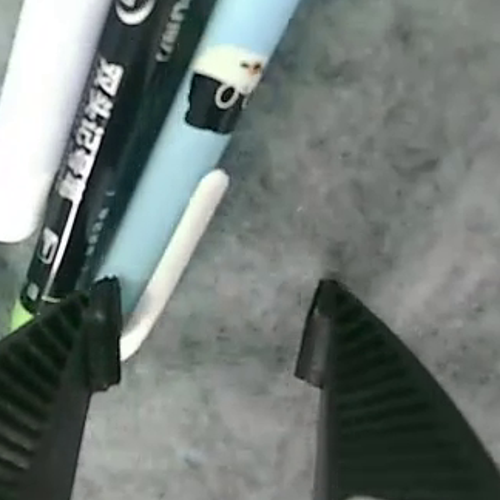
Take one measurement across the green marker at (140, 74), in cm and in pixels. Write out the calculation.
True size ≈ 1.4 cm
Opposite edges: (95, 60), (178, 86)
Apparent size = √((178 - 95)² + (86 - 60)²) = 87 px
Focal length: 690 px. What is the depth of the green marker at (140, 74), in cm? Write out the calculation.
Depth = focal length × true size / apparent size = 690 × 1.4 / 87 = 11.1 cm
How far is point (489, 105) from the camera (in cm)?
12.1
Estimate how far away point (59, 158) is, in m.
0.120
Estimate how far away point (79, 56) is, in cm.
11.0
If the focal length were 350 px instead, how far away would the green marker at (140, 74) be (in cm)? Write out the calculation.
Depth = focal length × true size / apparent size = 350 × 1.4 / 87 = 5.6 cm
